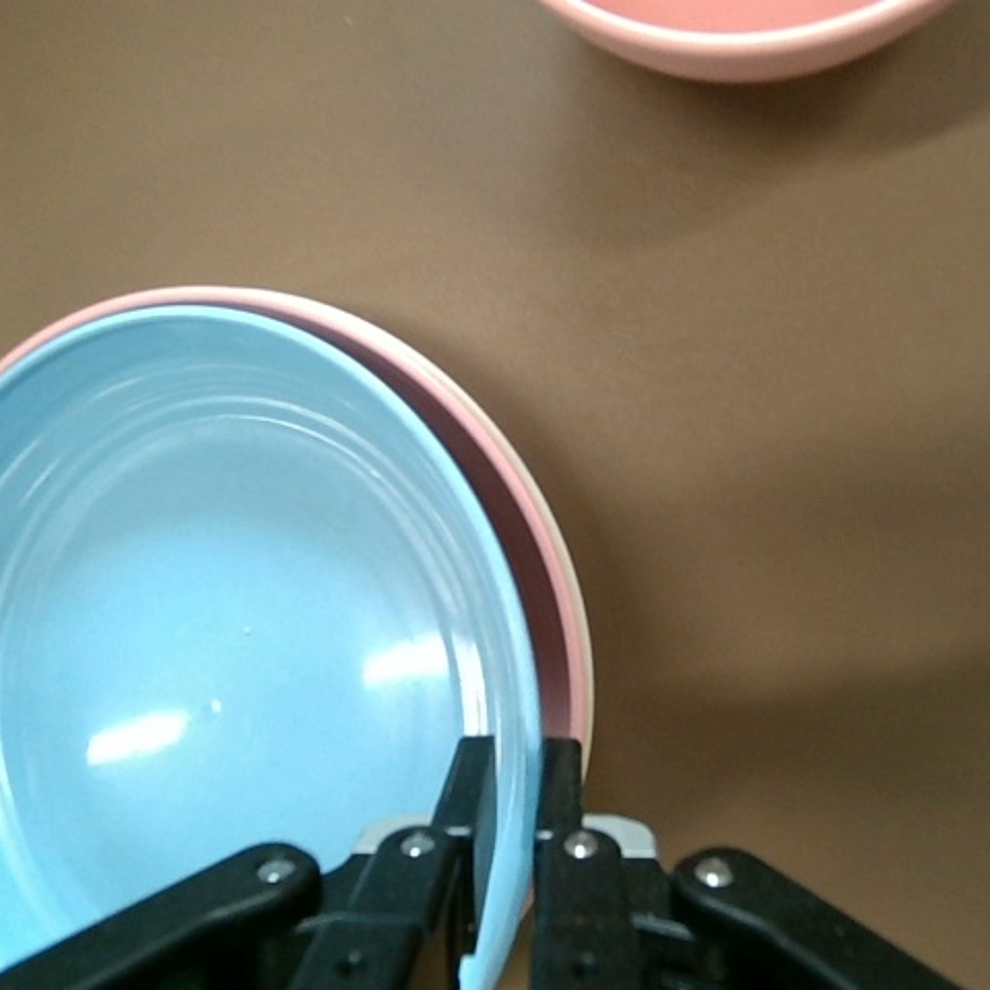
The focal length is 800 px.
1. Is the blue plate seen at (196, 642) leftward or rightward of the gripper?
left
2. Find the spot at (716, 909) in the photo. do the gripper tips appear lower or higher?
higher
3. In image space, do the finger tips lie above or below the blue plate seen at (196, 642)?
below
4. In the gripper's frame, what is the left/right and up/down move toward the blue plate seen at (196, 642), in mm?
left 70 millimeters; up 28 millimeters
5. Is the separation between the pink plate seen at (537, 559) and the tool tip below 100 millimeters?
yes
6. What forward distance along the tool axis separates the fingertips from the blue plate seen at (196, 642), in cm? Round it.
1 centimeter
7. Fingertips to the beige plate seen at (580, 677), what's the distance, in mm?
27 millimeters
